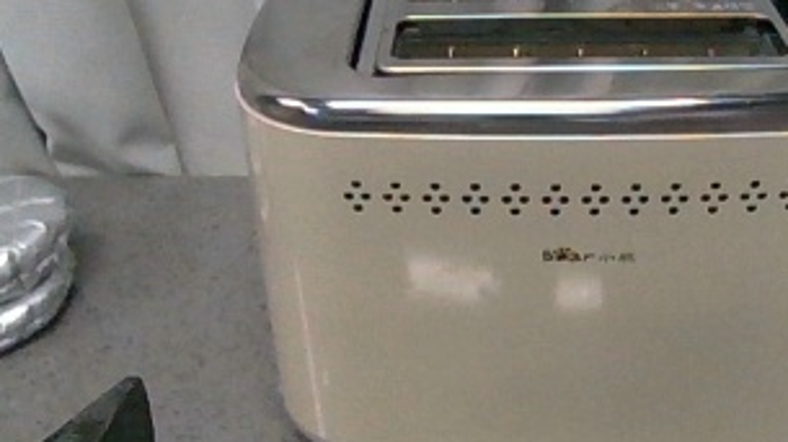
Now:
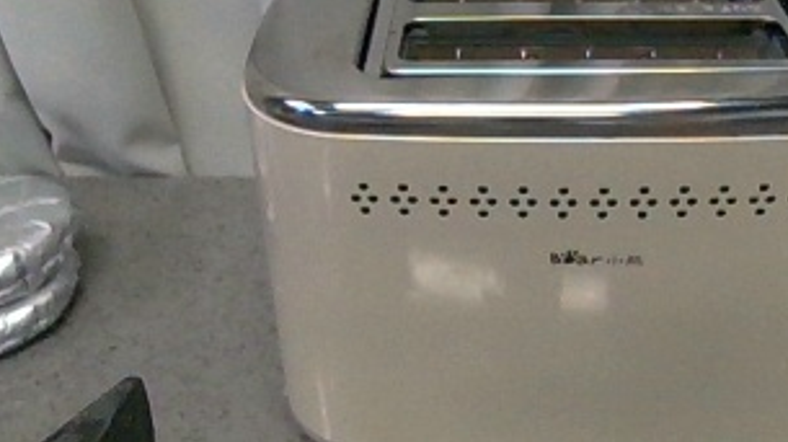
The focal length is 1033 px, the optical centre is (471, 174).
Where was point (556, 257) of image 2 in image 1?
[549, 254]
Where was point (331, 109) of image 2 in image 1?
[324, 108]
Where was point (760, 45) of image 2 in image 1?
[752, 42]
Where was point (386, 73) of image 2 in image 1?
[378, 71]
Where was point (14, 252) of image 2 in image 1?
[9, 251]
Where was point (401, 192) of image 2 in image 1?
[394, 190]
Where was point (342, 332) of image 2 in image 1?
[336, 329]
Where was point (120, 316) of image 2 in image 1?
[115, 316]
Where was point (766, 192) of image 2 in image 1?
[757, 189]
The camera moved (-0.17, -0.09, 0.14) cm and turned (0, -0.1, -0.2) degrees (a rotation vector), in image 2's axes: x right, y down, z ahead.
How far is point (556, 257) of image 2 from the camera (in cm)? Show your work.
Same point in image 1: (549, 254)
Lens distortion: small
With the camera's turn undone = (549, 254) rotated by (0, 0.1, 0.2) degrees = (551, 254)
Disparity in x = 551 - 556 = -5 px, too small to triangulate
Depth by eye ≈ 35.4 cm
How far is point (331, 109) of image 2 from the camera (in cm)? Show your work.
Same point in image 1: (324, 108)
Lens distortion: small
With the camera's turn undone = (324, 108) rotated by (0, 0.1, 0.2) degrees = (326, 108)
Disparity in x = 326 - 331 = -5 px, too small to triangulate
Depth by eye ≈ 33.3 cm
